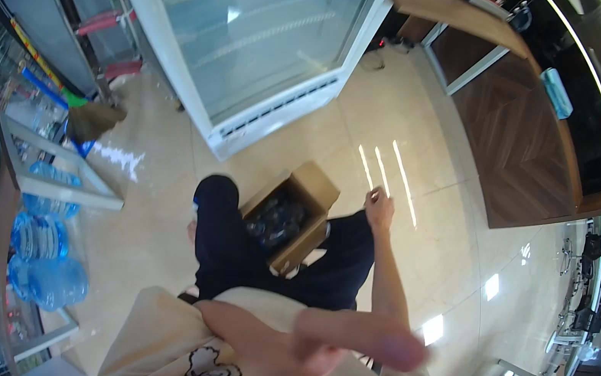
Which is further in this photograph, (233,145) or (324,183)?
(233,145)

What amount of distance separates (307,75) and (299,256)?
2.047 ft

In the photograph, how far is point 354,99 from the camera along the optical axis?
1222mm

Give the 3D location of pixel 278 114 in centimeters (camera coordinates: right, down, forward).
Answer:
(-8.2, -27.2, 84.4)

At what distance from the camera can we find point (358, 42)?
2.221 feet

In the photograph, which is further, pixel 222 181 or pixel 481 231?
pixel 481 231

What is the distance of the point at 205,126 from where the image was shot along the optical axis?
64.0 centimetres

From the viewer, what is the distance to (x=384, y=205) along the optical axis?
598 mm

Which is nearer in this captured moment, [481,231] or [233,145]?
[233,145]

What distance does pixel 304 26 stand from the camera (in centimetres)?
71.2

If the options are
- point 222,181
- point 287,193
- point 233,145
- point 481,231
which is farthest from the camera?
point 481,231

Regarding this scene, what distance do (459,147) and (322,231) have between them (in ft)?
3.911

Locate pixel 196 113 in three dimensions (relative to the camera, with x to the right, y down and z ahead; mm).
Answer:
(-275, -195, 554)

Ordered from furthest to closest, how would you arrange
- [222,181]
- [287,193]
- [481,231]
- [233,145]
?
[481,231], [287,193], [233,145], [222,181]

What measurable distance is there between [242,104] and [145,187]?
0.598 meters

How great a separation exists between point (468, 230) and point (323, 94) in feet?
4.015

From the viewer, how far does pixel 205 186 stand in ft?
2.227

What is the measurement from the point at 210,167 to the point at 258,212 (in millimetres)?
388

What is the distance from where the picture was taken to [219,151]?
0.827 meters

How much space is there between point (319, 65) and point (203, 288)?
0.816 meters

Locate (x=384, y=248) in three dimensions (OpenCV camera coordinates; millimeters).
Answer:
(200, 145, 522)

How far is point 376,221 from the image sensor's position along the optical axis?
1.915 ft

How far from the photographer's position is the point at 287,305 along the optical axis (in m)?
0.462
